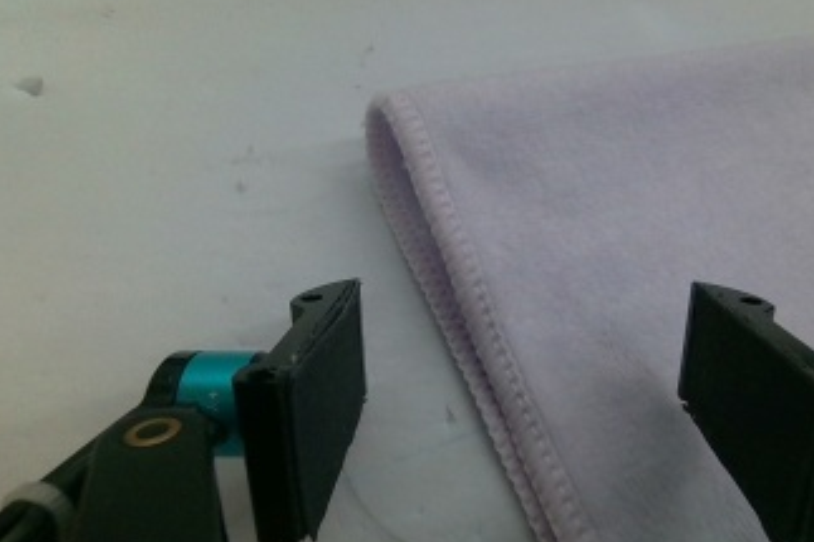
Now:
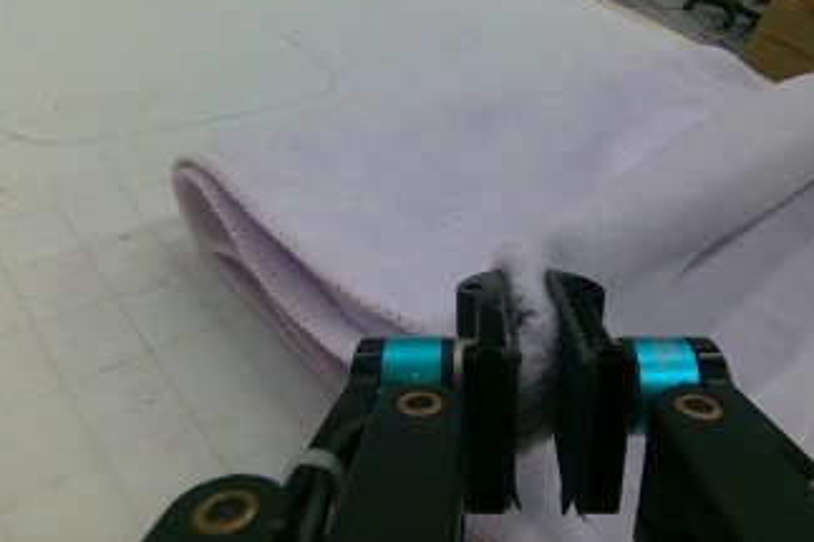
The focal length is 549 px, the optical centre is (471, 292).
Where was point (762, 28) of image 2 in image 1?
out of view
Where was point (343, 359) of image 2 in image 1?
moved
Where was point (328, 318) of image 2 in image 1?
moved
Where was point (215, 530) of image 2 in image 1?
on the gripper
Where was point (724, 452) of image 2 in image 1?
on the gripper
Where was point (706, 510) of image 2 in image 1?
on the gripper
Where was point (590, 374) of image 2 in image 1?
on the gripper
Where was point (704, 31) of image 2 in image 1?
out of view
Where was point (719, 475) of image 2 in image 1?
on the gripper
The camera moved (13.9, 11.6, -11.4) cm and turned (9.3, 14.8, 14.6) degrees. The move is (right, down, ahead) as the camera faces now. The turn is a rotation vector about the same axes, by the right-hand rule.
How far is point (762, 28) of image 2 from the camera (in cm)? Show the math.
In image 1: out of view, so can't triangulate
Depth ≈ 246.2 cm
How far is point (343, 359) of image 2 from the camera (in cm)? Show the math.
In image 1: it moved, so can't triangulate
Depth ≈ 12.8 cm
